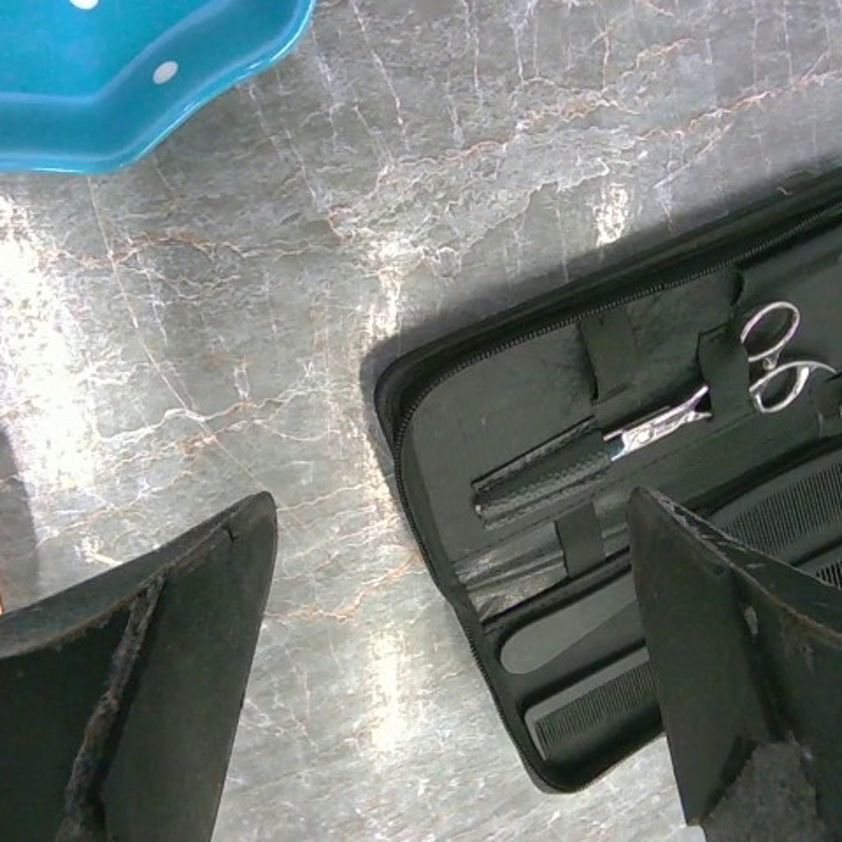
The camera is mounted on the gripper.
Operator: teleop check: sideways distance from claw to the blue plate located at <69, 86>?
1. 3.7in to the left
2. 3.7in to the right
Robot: 1
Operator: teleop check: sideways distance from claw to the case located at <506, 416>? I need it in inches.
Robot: 0.7in to the right
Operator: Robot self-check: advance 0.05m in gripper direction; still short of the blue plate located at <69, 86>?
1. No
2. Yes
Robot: 2
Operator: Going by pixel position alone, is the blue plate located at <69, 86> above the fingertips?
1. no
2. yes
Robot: 2
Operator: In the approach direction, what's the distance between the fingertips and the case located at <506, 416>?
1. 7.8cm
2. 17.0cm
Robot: 1
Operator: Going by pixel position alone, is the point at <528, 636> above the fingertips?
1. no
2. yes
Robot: 1
